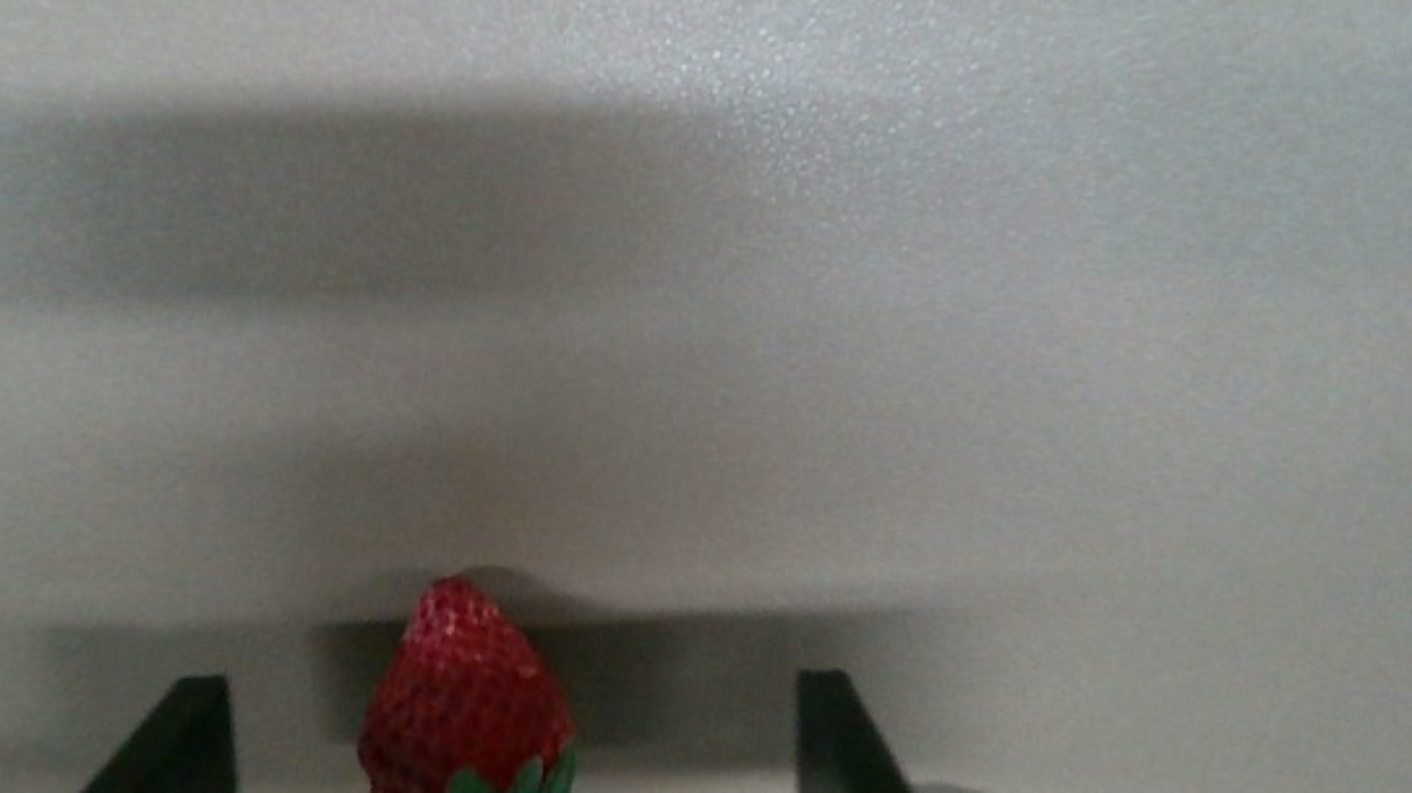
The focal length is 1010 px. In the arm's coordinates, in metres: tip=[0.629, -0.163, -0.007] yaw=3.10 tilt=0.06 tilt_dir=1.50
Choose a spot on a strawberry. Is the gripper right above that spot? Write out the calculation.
Strawberry: at (463, 749)
Going straight down, the gripper lands at: (516, 697)
Gap right in the picture ≈ -0.005 m
Gap up in the picture ≈ 0.007 m, ignoring height (the point only appears below the landing spot because of the viewpoint)
Picture right, in the arm's axes = (cos(yaw), sin(yaw)) = (cos(3.10), sin(3.10)) = (-0.999, 0.042)
Picture up, in the arm's axes = (-sin(yaw), cos(yaw)) = (-0.042, -0.999)
Move = gap right × picture right + gap up × picture up = -0.005 × (-0.999, 0.042) + 0.007 × (-0.042, -0.999) = (0.005, -0.007) m
Target = tip + move = (0.629, -0.163) + (0.005, -0.007) = (0.634, -0.170) m
Length of the move = √(0.005² + (-0.007)²) = 0.009 m
Lined up (within 0.02 m)? 0.009 < 0.02, so yes
